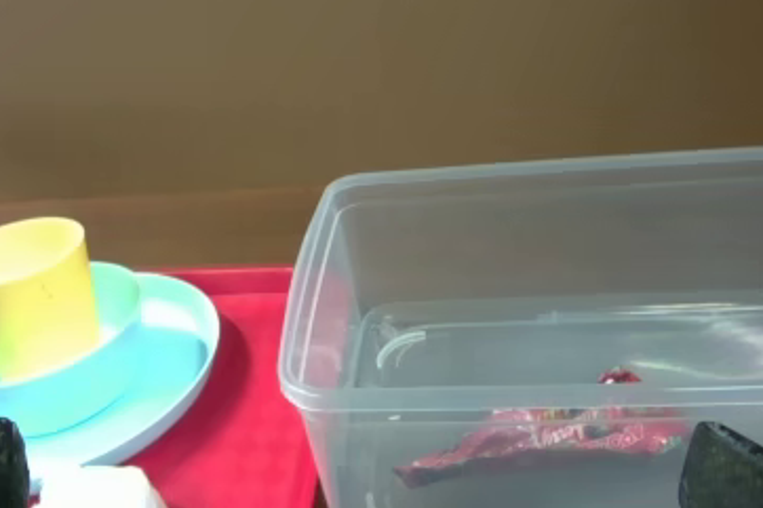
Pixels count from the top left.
<question>To fix the centring error on the yellow cup, should the camera be rotated left or right?</question>
<answer>left</answer>
<question>Scanning the photo from its left edge to its right, does the centre come after or before the yellow cup?</question>
<answer>after</answer>
